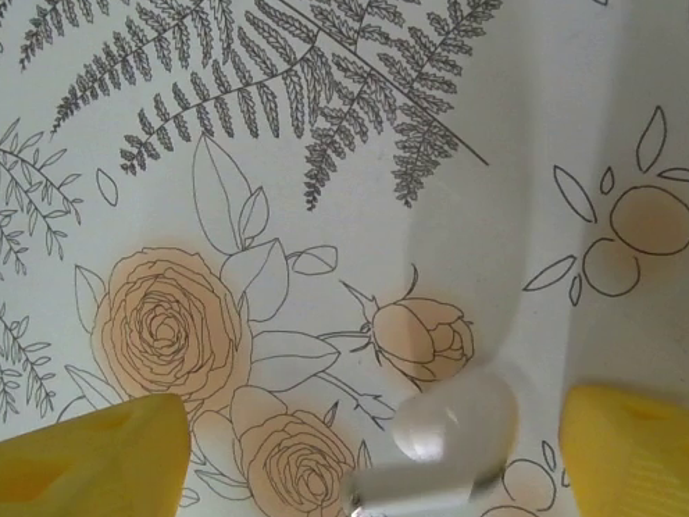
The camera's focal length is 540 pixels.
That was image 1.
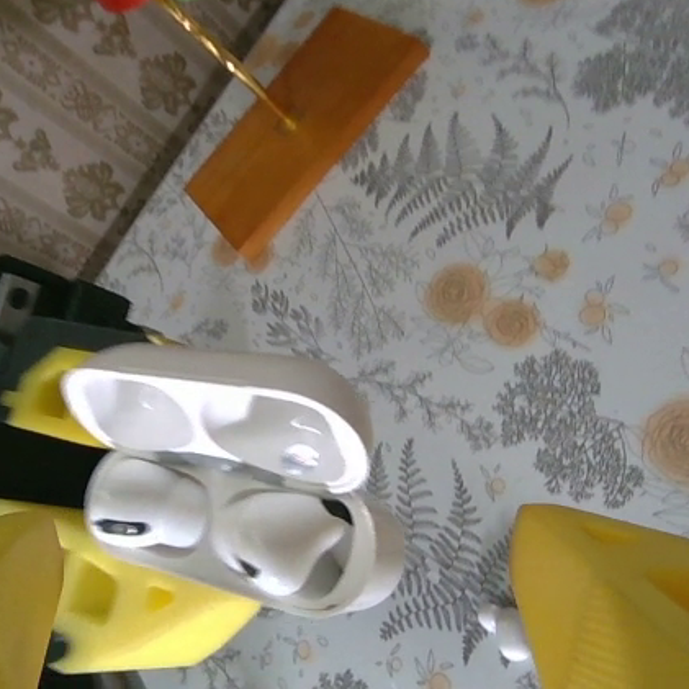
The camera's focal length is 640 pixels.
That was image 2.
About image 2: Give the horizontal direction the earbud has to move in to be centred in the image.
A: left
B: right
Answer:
B: right
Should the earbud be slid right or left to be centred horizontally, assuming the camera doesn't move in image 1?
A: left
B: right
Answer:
A: left
